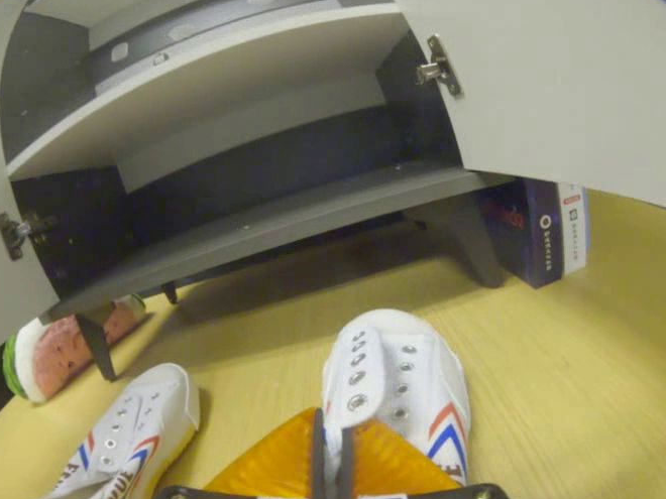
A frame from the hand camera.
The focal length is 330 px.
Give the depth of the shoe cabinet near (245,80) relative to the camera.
around 13.8 inches
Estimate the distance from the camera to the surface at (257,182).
around 21.1 inches
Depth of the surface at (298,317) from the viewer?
around 14.9 inches
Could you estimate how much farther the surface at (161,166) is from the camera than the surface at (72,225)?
around 6.3 inches
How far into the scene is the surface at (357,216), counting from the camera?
around 10.6 inches
